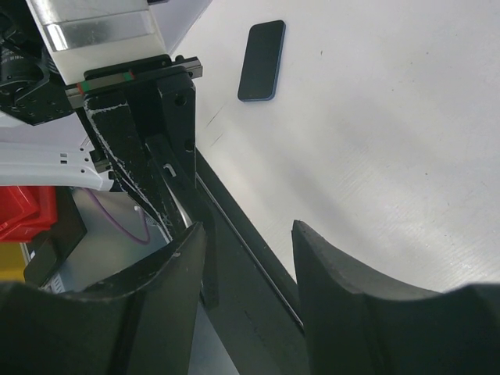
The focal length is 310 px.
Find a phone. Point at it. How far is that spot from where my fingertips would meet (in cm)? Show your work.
Where the fingertips would meet: pixel (248, 227), depth ≈ 14.9 cm
Phone: pixel (264, 44), depth ≈ 53.0 cm
Ahead = object depth − fingertip depth = 53.0 − 14.9 = 38.1 cm
Right of the fingertips ≈ 2.5 cm
Down from the fingertips ≈ -27.4 cm
Distance = √(ahead² + right² + down²) = √(38.1² + 2.5² + (-27.4)²) = 47.0 cm
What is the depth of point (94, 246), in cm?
69.4
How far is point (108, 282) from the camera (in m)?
0.08
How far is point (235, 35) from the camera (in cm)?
57.8
